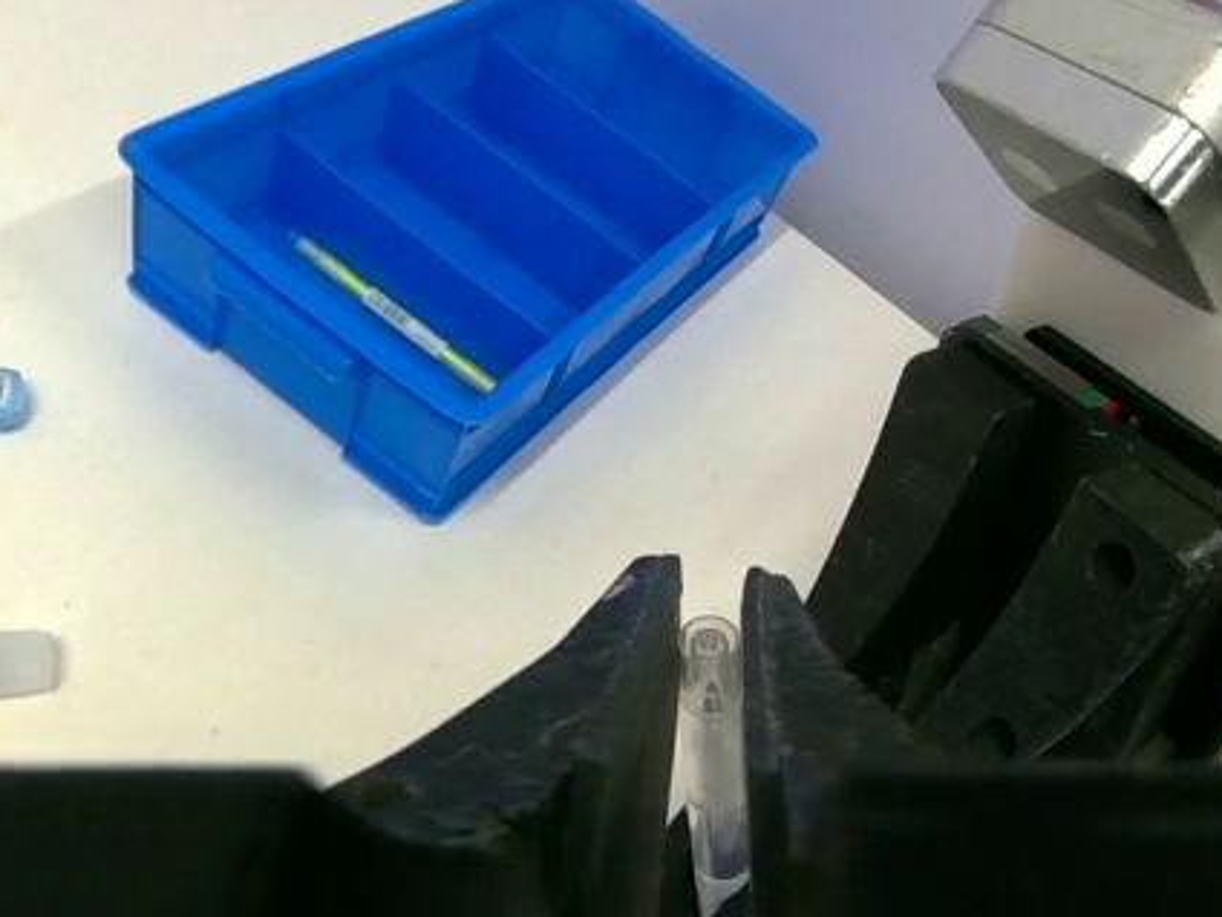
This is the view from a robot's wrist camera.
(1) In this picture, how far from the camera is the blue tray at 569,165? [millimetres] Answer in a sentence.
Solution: The camera sees the blue tray at 569,165 at a depth of 684 millimetres.
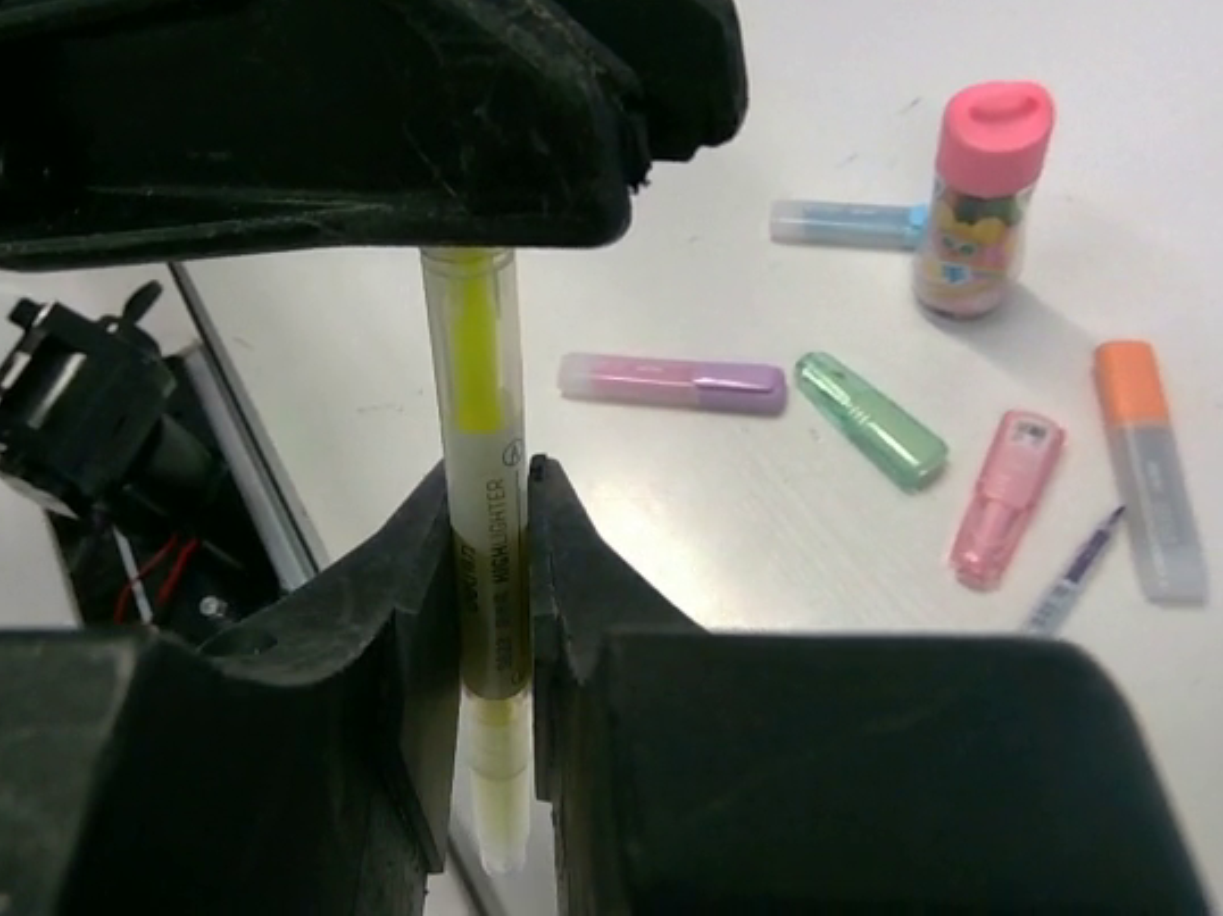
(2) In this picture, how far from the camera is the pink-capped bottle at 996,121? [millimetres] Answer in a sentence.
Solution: The camera sees the pink-capped bottle at 996,121 at a depth of 359 millimetres.
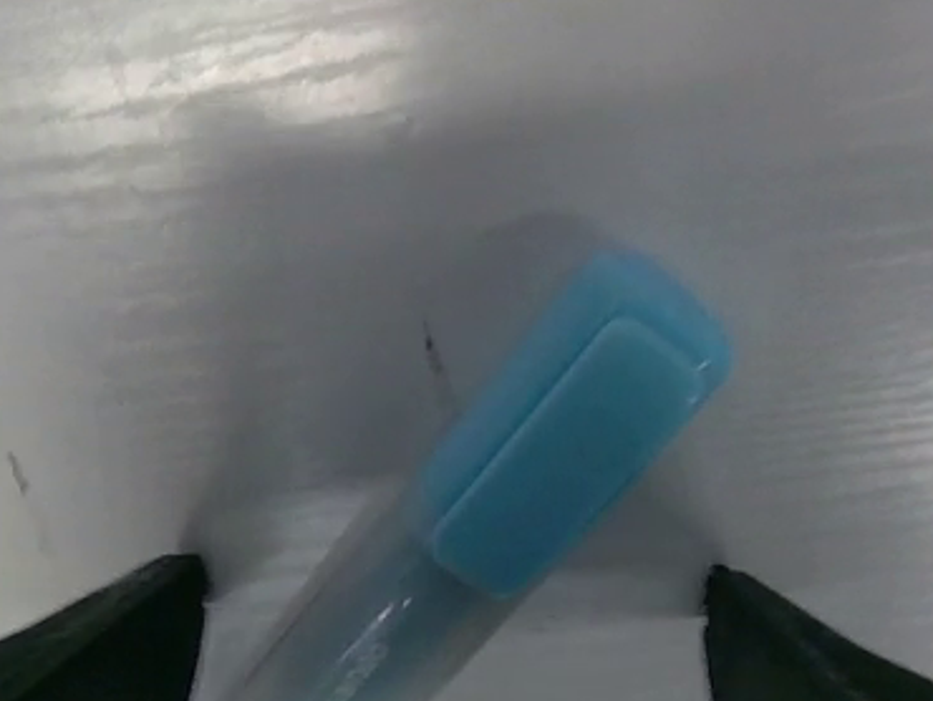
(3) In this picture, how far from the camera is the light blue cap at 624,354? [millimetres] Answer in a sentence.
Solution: The camera sees the light blue cap at 624,354 at a depth of 118 millimetres.
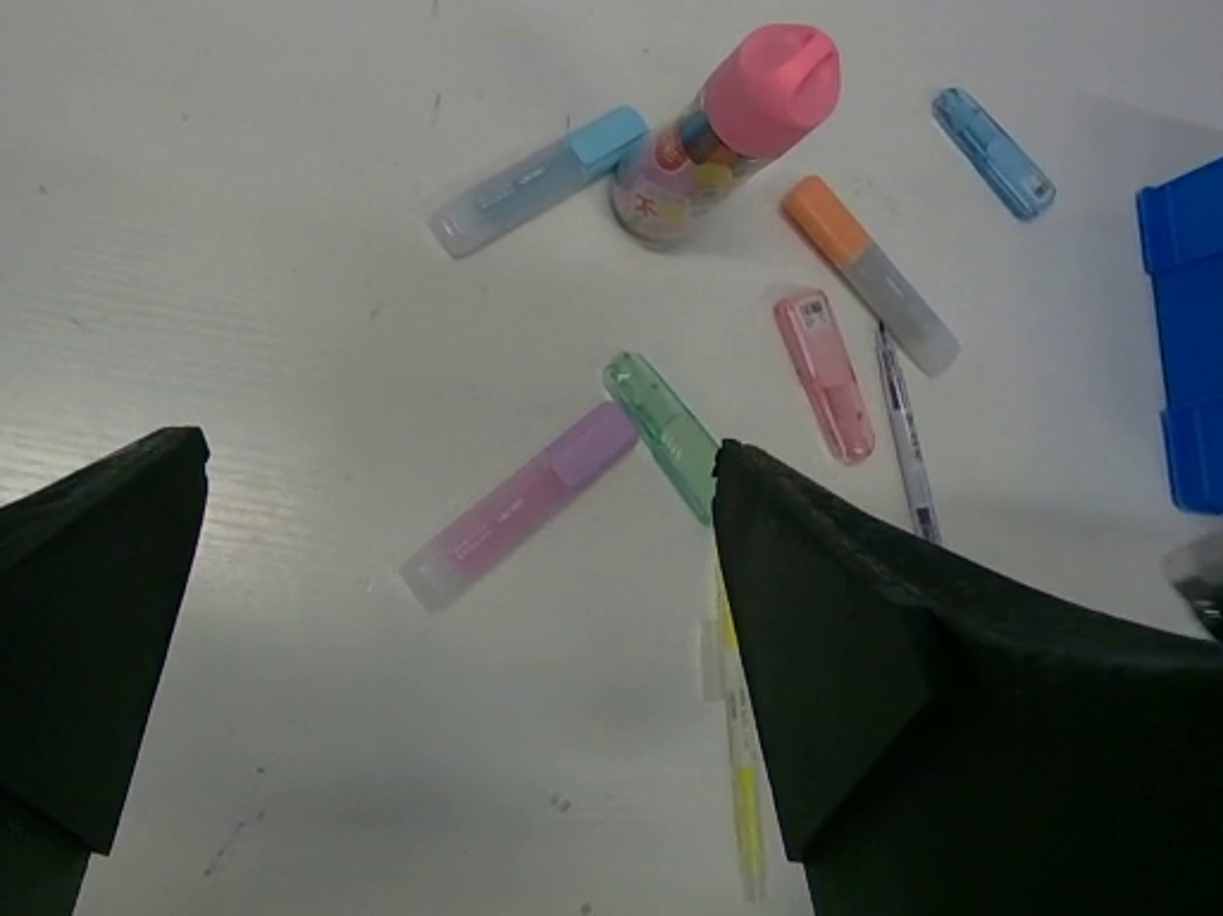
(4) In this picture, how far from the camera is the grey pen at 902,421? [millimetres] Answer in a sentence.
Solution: The camera sees the grey pen at 902,421 at a depth of 456 millimetres.
